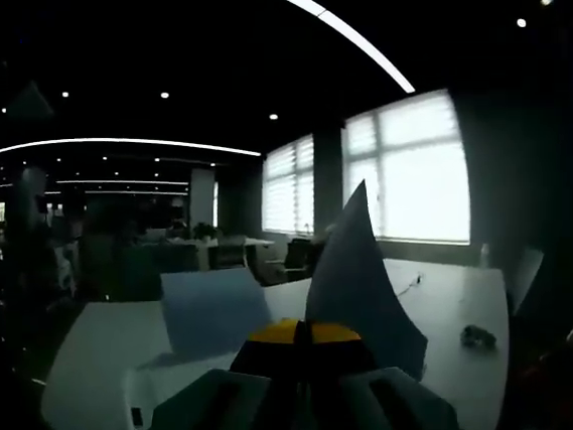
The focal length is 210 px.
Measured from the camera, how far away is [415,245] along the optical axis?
2.191 m

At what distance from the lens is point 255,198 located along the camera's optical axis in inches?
217.00

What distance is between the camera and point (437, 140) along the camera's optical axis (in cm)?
192.3

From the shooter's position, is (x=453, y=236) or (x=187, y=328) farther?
(x=453, y=236)

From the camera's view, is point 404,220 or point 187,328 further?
point 404,220

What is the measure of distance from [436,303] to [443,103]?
7.731ft

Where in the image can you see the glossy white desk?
(109, 351)

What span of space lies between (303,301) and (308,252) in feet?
5.971

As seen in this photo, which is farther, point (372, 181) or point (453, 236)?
point (372, 181)

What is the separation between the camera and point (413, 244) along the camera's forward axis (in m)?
2.213

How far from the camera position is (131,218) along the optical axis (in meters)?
4.360

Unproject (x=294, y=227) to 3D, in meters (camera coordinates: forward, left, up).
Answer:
(4.311, -0.163, -0.243)

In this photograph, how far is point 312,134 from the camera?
3.797 meters

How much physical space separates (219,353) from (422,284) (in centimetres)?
121.2

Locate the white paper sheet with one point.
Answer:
(361, 281)

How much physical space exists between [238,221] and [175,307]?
5.503 m

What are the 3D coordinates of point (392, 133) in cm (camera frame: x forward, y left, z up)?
(246.2, -139.5, 110.4)

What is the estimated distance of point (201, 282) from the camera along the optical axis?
40.3 cm

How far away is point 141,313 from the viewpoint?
0.679 m
